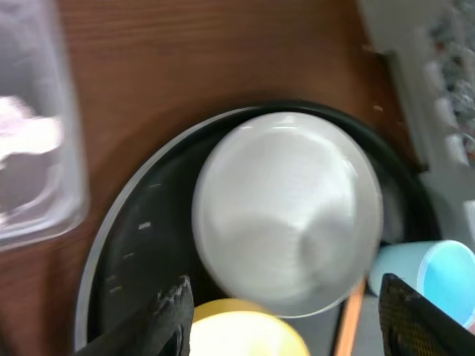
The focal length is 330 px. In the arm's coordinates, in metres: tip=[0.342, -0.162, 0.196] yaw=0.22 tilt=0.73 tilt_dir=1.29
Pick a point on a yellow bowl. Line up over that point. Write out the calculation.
Yellow bowl: at (237, 332)
Going straight down, the gripper lands at: (191, 251)
Offset right in the image ≈ 0.035 m
Offset up in the image ≈ -0.060 m
Image right, in the arm's axes = (cos(yaw), sin(yaw)) = (cos(0.22), sin(0.22)) = (0.976, 0.218)
Image up, in the arm's axes = (-sin(yaw), cos(yaw)) = (-0.218, 0.976)
Move = offset right * image right + offset up * image up = 0.035 * (0.976, 0.218) + (-0.060) * (-0.218, 0.976) = (0.047, -0.051) m
New position = tip + move = (0.342, -0.162) + (0.047, -0.051) = (0.389, -0.213) m
Distance to move = sqrt(0.047^2 + (-0.051)^2) = 0.069 m
Lined up before moving (within 0.02 m)? 0.069 >= 0.02, so no
